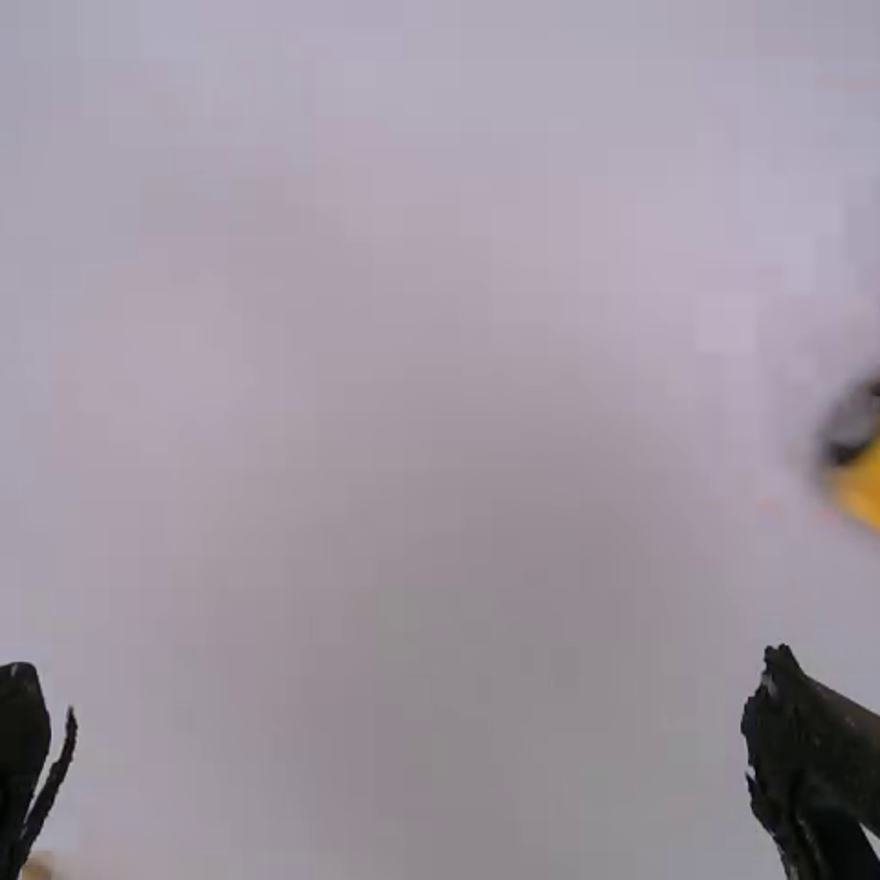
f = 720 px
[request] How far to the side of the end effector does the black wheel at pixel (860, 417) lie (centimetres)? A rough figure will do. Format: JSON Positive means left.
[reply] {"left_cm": -14}
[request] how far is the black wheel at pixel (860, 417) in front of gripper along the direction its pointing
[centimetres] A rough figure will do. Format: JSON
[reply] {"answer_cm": 12}
